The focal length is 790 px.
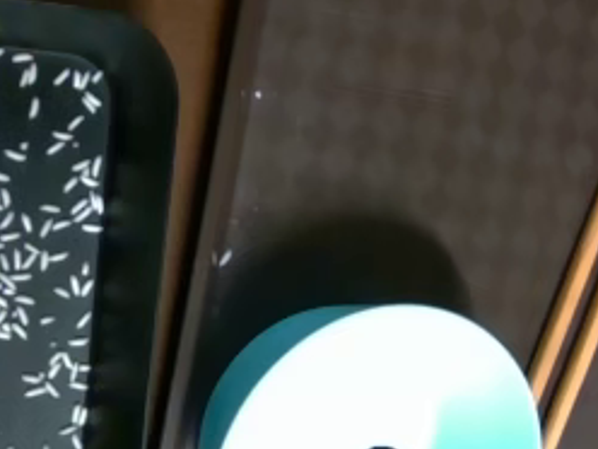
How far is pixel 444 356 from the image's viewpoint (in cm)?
28.5

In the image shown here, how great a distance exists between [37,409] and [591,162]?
0.238 m

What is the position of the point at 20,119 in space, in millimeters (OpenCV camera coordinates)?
(-88, -33, 237)

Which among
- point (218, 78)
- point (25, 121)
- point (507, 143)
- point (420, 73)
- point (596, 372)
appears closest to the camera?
point (25, 121)

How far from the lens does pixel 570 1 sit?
1.073ft

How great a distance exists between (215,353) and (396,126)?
0.106 m

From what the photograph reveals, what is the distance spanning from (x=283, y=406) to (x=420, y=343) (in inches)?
2.10

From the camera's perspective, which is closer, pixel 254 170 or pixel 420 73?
pixel 254 170

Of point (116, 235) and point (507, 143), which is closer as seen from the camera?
point (116, 235)

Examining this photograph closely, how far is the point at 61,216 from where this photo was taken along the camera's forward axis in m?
0.247

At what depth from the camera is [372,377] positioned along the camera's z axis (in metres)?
0.300

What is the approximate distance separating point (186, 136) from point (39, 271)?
6.7 centimetres

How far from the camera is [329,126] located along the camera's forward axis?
0.941 feet

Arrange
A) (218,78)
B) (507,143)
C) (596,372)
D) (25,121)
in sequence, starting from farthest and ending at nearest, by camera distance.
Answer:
(596,372), (507,143), (218,78), (25,121)

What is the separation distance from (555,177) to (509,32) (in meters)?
0.061

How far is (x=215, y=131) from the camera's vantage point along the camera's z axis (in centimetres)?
26.9

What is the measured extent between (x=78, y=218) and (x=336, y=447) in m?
0.131

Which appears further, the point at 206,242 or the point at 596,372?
the point at 596,372

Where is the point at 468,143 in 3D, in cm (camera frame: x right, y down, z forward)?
(6.2, -3.1, 31.5)

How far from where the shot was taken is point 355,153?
0.293 meters

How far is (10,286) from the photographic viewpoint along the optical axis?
0.794 feet

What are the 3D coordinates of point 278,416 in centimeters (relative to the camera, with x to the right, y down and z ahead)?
(-0.9, 6.9, 28.9)

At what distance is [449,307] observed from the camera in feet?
1.053
